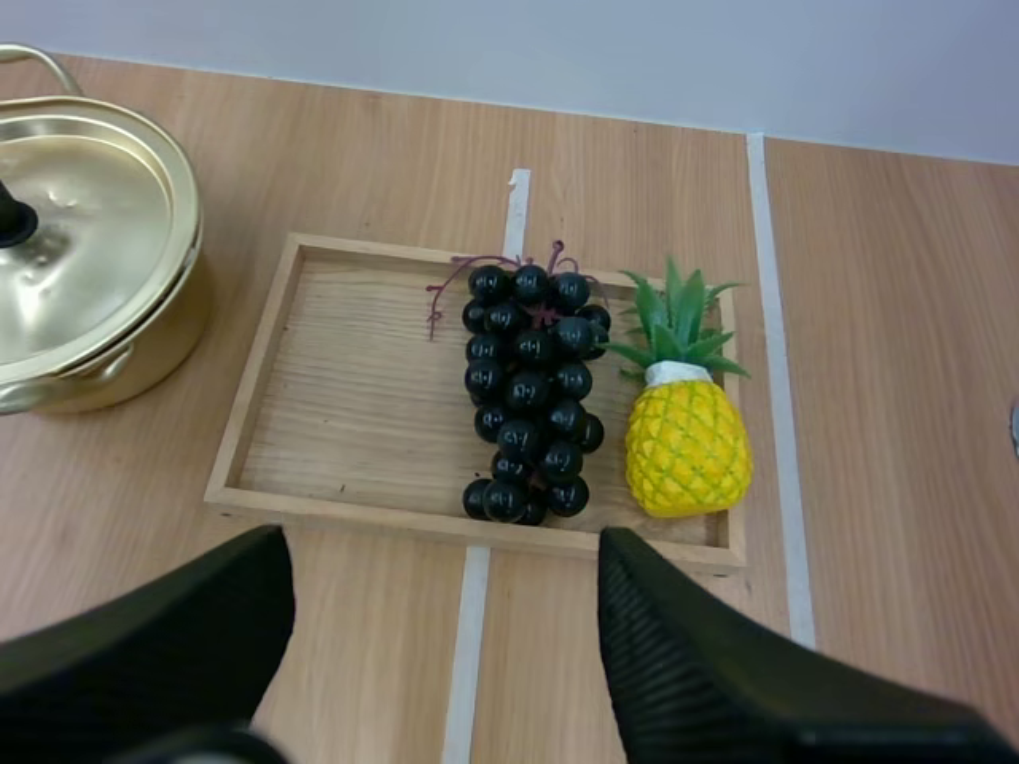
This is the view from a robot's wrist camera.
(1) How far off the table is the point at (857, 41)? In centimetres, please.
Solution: Approx. 7.8 centimetres
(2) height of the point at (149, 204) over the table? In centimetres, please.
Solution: Approx. 6.9 centimetres
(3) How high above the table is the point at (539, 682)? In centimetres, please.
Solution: Approx. 0.0 centimetres
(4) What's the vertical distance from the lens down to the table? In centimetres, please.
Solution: Approx. 32.0 centimetres
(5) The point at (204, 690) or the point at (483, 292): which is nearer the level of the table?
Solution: The point at (483, 292)
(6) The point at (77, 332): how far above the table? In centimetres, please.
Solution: Approx. 7.1 centimetres
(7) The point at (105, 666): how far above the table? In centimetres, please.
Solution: Approx. 24.1 centimetres
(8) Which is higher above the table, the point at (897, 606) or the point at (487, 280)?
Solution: The point at (487, 280)
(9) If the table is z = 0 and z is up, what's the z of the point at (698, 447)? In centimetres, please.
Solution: Approx. 6.6 centimetres
